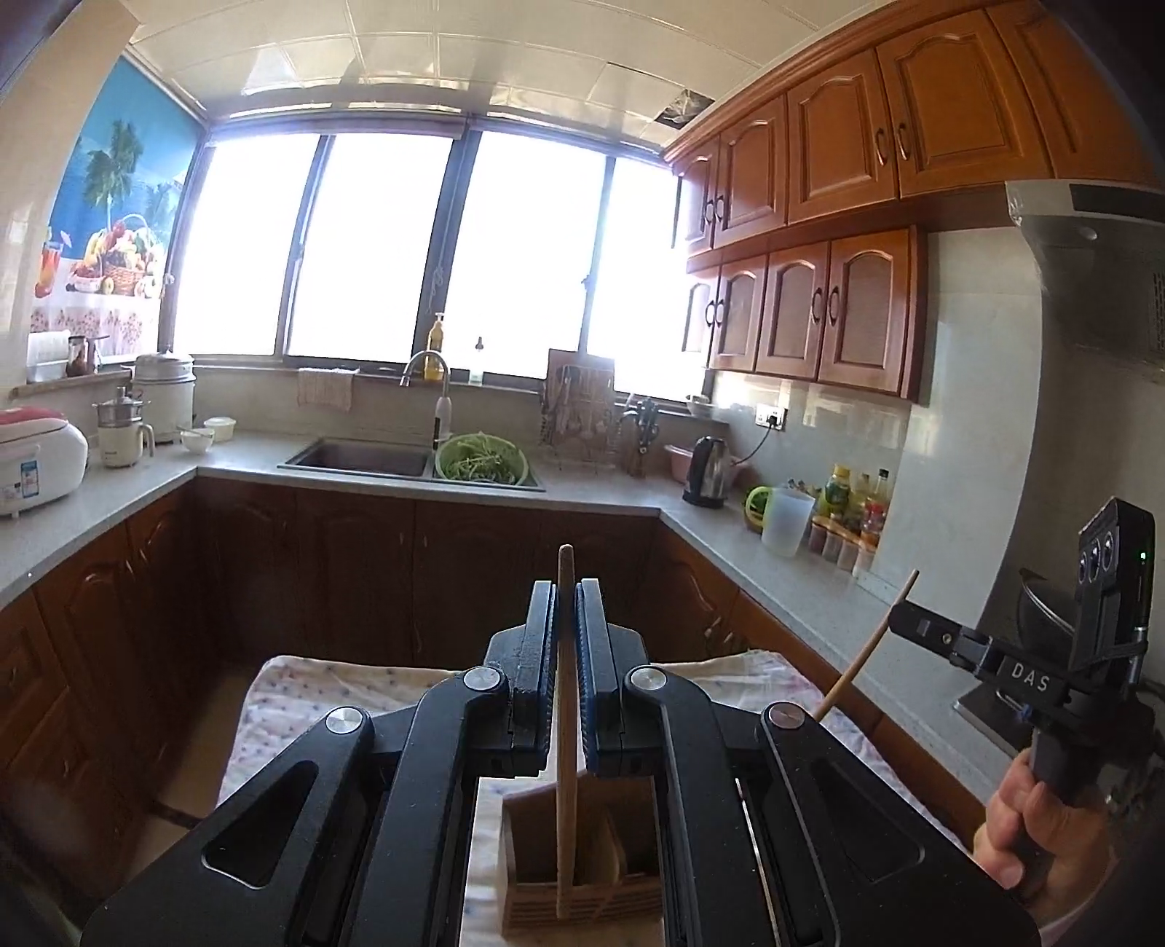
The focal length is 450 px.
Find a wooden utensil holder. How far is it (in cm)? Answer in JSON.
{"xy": [531, 859], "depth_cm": 23.2}
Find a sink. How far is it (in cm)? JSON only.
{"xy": [357, 458], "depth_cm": 143.5}
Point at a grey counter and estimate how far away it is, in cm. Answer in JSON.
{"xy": [802, 581], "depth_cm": 90.6}
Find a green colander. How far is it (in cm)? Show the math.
Location: (481, 458)
Opposite edges: (436, 454), (526, 461)
Span in the image = √((526 - 436)² + (461 - 454)²) = 90 px
Actual span ≈ 30.2 cm
Depth = focal length · actual span / span in the image = 450 · 30.2 / 90 = 151.0 cm
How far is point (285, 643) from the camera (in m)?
1.21
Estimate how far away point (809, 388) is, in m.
1.44
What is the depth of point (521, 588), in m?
1.33
